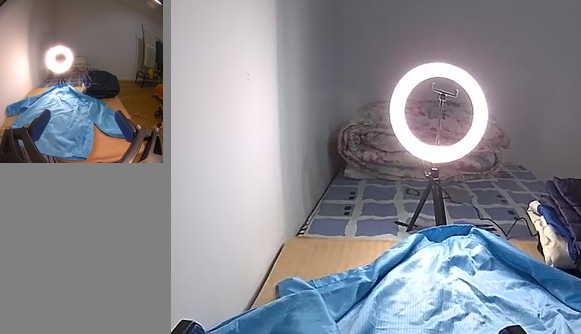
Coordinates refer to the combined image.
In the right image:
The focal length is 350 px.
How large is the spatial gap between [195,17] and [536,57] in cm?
183.1

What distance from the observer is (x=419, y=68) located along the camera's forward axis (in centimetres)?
86.1

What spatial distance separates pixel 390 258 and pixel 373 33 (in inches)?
54.04

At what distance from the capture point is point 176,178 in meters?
0.423

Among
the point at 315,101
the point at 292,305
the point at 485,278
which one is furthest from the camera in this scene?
the point at 315,101

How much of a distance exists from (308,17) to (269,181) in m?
0.621

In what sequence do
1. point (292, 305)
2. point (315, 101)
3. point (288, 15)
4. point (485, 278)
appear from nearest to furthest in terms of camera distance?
1. point (292, 305)
2. point (485, 278)
3. point (288, 15)
4. point (315, 101)

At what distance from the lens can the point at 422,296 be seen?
66.3cm

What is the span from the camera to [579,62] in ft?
5.794

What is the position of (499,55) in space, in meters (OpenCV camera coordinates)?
(0.692, -0.640, 1.786)

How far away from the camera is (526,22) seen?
1.727 m

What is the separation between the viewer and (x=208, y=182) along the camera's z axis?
51.0 centimetres

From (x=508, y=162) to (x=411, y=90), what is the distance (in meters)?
1.260

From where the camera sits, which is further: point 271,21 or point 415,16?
point 415,16

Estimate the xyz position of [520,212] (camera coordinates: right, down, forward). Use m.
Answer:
(0.520, 0.146, 1.155)

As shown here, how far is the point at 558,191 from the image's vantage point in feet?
2.577

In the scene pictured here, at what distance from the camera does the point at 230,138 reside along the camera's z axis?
586mm

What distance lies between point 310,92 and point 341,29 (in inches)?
32.13

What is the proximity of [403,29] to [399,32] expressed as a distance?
0.029m

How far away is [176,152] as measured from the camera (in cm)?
42.4

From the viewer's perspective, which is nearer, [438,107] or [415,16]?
[438,107]

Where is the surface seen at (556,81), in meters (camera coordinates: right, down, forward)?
(1.063, -0.541, 1.806)

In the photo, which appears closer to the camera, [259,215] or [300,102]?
[259,215]
